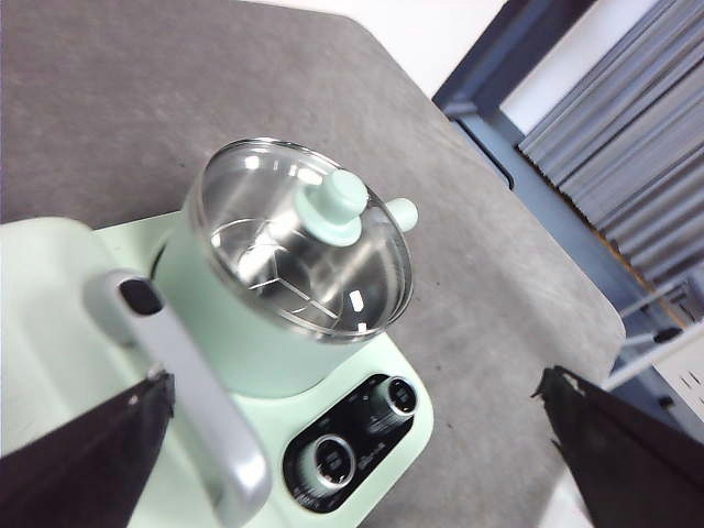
How much farther from the viewer is the point at x=374, y=110 than the point at x=99, y=438?
=> 72.3 cm behind.
Which is nearest the camera out of the point at x=600, y=444 and the point at x=562, y=507?
=> The point at x=600, y=444, by the look of it.
Let me know the depth of the point at x=131, y=281.
=> That's 25.4 cm.
Which is closest to the camera between the point at x=156, y=364 and the point at x=41, y=508?
=> The point at x=41, y=508 is the nearer one.
